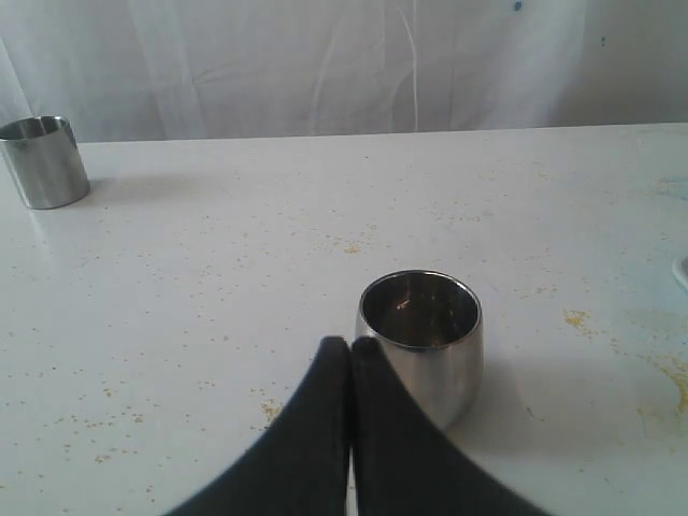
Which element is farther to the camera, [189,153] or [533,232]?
[189,153]

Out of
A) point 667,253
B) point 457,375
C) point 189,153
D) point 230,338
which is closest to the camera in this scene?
point 457,375

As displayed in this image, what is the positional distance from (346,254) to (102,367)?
0.209m

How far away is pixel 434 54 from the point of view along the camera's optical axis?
0.733m

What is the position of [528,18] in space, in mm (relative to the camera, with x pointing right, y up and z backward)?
(244, 284, -703)

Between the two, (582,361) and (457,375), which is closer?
(457,375)

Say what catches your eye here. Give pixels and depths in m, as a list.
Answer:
- straight-sided cup [43, 161]: 0.539 m

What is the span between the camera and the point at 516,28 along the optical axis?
71.1cm

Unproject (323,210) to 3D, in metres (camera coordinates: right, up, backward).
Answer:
(-0.020, 0.025, -0.540)

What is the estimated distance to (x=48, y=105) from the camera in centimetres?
78.4

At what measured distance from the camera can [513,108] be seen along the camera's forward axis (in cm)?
76.4

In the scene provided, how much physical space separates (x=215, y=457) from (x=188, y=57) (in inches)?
23.44

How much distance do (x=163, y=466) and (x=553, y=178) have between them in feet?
1.561

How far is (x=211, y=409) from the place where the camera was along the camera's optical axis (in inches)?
12.88

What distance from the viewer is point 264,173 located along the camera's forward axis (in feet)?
2.054

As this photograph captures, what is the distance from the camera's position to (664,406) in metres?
0.316

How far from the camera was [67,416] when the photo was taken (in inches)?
12.87

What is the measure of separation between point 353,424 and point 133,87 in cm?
77.6
